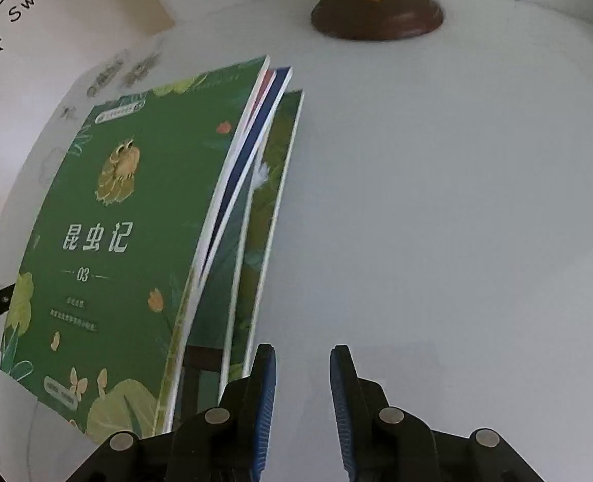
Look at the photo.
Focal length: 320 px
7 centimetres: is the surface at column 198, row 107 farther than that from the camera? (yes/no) yes
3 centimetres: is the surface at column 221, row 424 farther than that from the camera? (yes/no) yes
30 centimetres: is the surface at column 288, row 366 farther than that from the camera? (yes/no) no
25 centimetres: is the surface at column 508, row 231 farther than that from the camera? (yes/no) no
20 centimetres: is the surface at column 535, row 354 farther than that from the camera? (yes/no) no
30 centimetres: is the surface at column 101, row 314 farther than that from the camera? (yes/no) no
